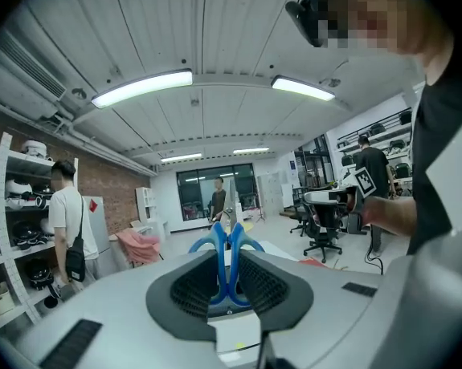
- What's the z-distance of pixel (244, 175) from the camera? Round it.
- It's about 216 in away.
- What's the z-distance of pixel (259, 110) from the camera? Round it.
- It's about 96 in away.
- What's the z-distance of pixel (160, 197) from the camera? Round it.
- It's about 183 in away.
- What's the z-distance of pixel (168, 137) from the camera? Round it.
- It's about 113 in away.
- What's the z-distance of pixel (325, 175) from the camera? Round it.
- It's about 242 in away.
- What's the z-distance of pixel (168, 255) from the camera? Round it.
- It's about 101 in away.
